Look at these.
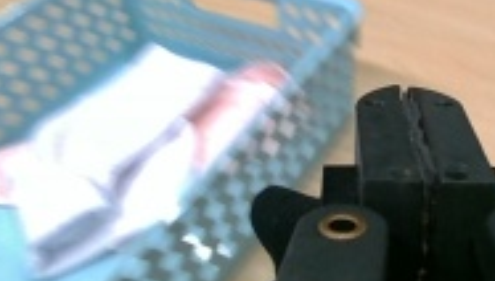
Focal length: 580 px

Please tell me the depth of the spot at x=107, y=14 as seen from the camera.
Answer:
44.1 centimeters.
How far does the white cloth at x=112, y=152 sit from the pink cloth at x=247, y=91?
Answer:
9.3 centimeters.
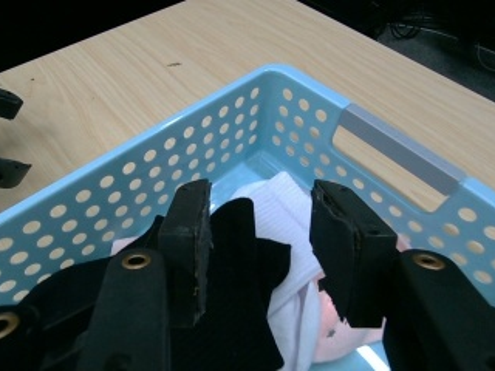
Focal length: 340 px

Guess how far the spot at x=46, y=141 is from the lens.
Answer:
30.0 centimeters.
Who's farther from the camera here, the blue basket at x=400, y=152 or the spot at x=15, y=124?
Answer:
The spot at x=15, y=124.
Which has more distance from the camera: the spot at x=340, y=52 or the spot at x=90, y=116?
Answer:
The spot at x=340, y=52.
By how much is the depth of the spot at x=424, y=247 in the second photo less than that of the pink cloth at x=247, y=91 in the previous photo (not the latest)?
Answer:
16.8 centimeters.
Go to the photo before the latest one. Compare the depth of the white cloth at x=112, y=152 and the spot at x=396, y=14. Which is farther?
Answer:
The spot at x=396, y=14.
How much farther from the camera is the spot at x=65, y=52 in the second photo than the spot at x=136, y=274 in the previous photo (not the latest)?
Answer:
14.0 centimeters.
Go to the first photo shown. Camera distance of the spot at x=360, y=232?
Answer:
7.0 centimeters.
